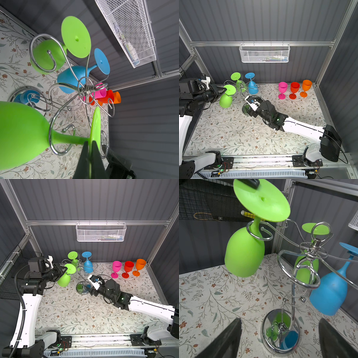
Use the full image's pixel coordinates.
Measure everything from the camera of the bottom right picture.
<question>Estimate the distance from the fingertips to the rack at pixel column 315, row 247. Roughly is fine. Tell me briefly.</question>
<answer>Distance is 15 cm.</answer>
